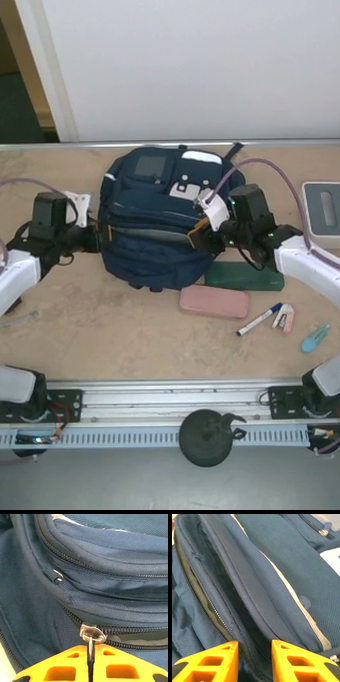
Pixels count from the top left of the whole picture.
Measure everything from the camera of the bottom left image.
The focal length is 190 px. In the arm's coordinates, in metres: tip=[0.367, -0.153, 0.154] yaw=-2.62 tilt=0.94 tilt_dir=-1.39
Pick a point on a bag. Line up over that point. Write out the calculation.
Bag: at (128, 552)
Spot straight below the gripper: (39, 659)
Error right in the image ≈ 0.017 m
Error up in the image ≈ 0.055 m
Image right, in the arm's axes = (cos(yaw), sin(yaw)) = (cos(-2.62), sin(-2.62)) = (-0.867, -0.498)
Image up, in the arm's axes = (-sin(yaw), cos(yaw)) = (0.498, -0.867)
Move = error right * image right + error up * image up = 0.017 * (-0.867, -0.498) + 0.055 * (0.498, -0.867) = (0.013, -0.056) m
New position = tip + move = (0.367, -0.153) + (0.013, -0.056) = (0.380, -0.209) m
Length of the move = sqrt(0.013^2 + (-0.056)^2) = 0.057 m
Lined up already (within 0.02 m)? 0.057 >= 0.02, so no
